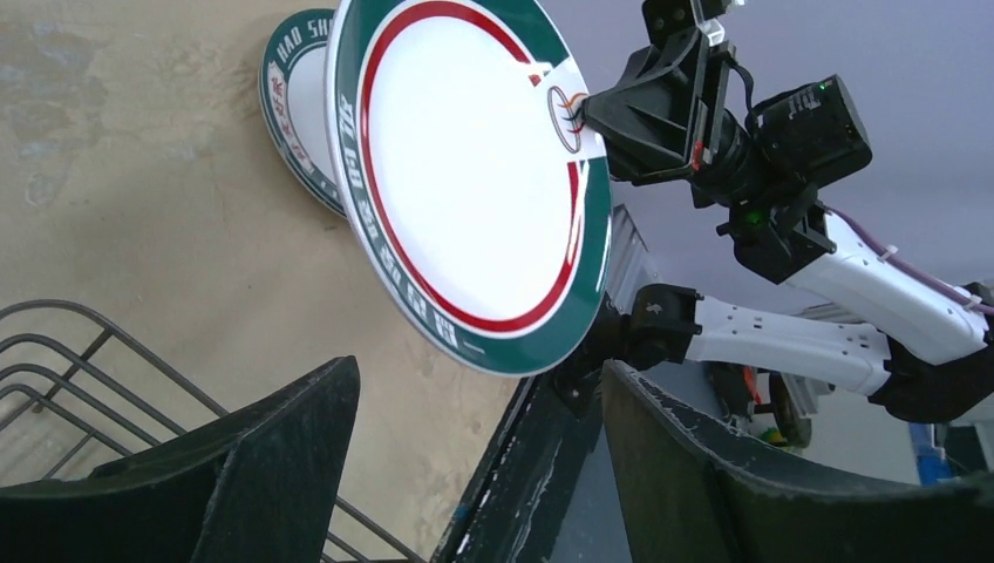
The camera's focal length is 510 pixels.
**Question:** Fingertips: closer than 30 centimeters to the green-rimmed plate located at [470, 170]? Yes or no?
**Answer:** Yes.

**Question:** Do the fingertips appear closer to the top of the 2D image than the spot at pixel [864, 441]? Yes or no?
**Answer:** Yes.

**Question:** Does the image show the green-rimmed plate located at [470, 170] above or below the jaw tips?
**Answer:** Above.

